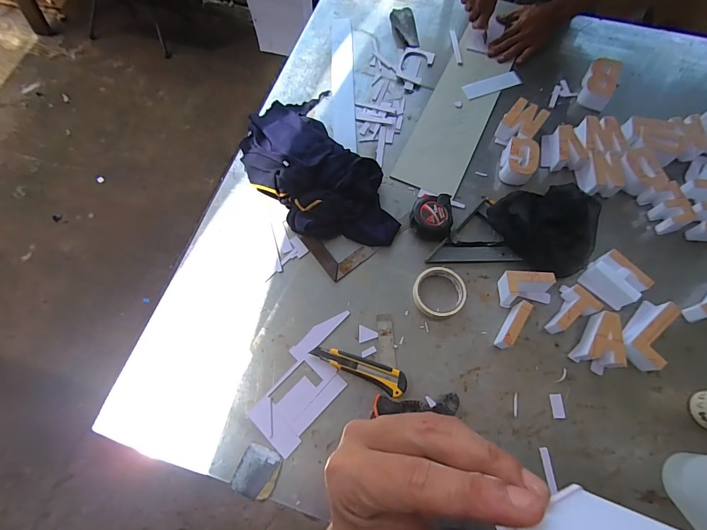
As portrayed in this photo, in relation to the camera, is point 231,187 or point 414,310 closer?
point 414,310

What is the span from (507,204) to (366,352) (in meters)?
0.40

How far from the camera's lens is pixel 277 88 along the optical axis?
2.776ft

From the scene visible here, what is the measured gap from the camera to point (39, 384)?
144.7 centimetres

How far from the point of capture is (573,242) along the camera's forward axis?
2.194 feet

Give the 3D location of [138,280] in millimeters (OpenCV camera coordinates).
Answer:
(-985, 71, 1642)

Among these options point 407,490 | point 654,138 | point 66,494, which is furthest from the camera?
point 66,494

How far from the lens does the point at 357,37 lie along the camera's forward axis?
0.90 meters

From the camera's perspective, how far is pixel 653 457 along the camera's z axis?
1.820 ft

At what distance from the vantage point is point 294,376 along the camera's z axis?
60.9 cm

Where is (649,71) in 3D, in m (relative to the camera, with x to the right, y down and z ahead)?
(0.710, -0.464, 0.858)

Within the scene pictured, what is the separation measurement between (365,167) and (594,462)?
24.76 inches

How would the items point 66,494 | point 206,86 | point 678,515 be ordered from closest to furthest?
1. point 678,515
2. point 66,494
3. point 206,86

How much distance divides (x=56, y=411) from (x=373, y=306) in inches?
59.19

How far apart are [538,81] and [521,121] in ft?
0.65

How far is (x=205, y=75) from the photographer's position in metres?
1.90

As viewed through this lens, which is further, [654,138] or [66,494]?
[66,494]

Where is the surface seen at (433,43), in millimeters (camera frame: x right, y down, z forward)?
(197, -550, 886)

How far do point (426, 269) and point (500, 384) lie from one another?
0.23m

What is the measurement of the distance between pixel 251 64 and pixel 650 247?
2.05m

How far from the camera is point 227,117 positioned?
1755mm

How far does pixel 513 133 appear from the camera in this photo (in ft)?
2.47

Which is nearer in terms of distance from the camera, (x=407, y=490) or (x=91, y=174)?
(x=407, y=490)
